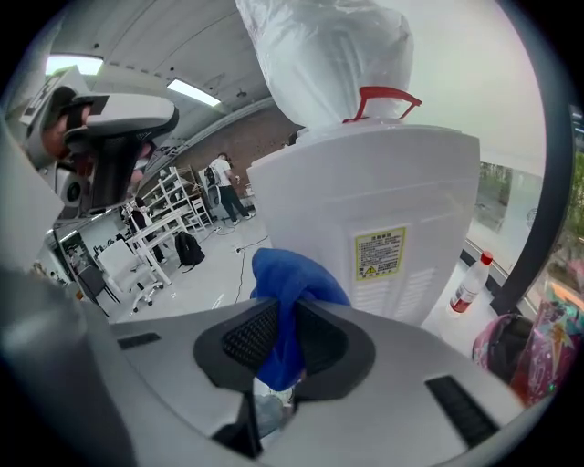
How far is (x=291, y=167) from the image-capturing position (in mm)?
112

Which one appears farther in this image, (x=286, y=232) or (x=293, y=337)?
(x=286, y=232)

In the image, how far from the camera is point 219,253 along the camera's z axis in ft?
6.402

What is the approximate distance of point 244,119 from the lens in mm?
2851

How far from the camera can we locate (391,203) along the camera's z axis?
110 millimetres

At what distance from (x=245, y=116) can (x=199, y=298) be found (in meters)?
3.998

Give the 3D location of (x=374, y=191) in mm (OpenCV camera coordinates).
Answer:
(74, -35, 109)

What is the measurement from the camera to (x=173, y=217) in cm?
166.0

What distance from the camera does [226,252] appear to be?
1910mm

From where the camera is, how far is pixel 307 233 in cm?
13.6

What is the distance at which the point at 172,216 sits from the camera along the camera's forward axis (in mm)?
1635

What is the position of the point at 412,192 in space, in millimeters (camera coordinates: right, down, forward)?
(113, -36, 102)

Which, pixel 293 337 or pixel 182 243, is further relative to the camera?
pixel 182 243

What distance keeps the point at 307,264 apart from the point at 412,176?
0.415 feet

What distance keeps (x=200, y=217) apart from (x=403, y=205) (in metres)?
4.412

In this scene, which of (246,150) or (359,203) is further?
(246,150)

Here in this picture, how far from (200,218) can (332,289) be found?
4.329 m

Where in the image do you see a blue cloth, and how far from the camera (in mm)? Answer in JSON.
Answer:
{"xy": [292, 284], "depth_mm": 104}
